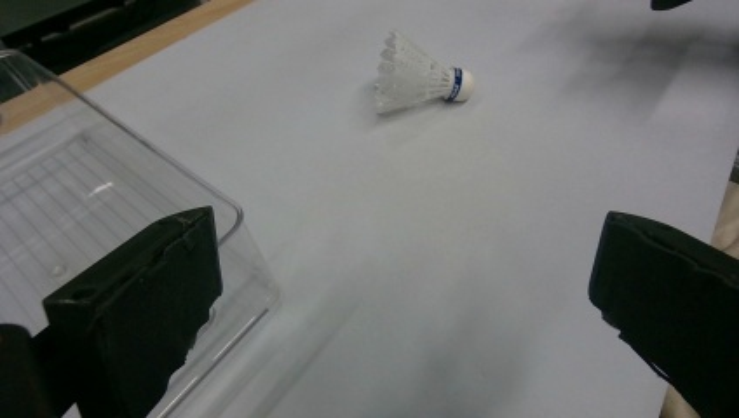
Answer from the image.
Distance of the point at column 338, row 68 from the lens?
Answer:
Somewhere near 36.2 centimeters.
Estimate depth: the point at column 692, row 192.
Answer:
I'd estimate 25.3 centimeters.
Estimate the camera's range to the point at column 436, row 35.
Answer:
Somewhere near 39.0 centimeters.
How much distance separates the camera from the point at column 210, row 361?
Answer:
About 20.2 centimeters.
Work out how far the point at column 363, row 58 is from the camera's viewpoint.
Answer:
Maybe 37.1 centimeters.
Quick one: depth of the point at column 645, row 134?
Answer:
It's 28.8 centimeters away.
